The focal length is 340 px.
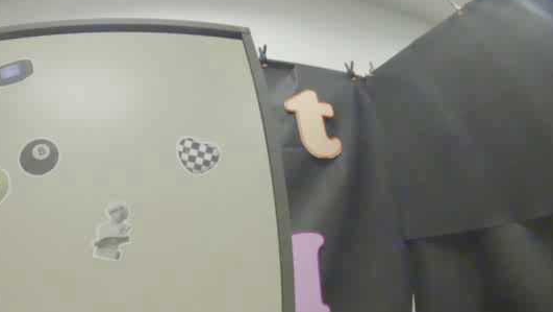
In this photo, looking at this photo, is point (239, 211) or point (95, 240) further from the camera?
point (239, 211)

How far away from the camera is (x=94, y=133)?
13.06 inches

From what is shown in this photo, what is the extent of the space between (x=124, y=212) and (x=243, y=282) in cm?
15.0

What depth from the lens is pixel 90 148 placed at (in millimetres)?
322

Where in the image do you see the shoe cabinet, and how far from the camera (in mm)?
[111, 269], 280 mm

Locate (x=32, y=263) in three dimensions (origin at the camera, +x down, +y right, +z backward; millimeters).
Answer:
(110, -228, -247)

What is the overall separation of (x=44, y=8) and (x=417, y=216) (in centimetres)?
215.0

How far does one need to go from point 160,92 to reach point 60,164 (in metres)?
0.153

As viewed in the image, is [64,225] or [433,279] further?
[433,279]

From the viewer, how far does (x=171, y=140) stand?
0.365 metres

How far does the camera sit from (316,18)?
204.5 cm

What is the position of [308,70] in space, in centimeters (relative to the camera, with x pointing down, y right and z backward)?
(-39.1, 14.9, -133.8)

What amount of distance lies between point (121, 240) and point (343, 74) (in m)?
1.304

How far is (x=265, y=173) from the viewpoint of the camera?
1.305 ft

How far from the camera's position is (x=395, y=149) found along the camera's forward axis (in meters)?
1.270

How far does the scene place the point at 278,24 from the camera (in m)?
1.887

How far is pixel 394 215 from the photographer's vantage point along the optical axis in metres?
1.186

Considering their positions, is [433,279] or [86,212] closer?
[86,212]
